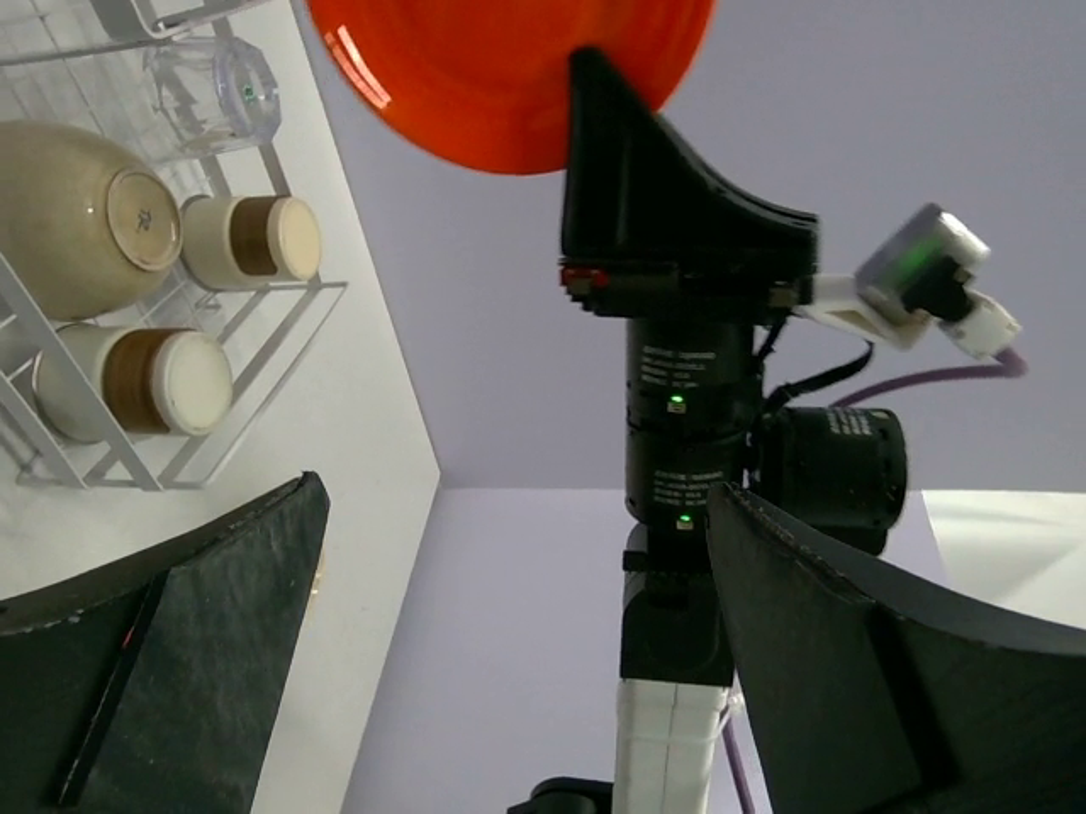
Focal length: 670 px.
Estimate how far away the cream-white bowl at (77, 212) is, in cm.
37.9
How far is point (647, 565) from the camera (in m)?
0.313
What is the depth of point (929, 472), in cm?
111.2
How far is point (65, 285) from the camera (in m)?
0.365
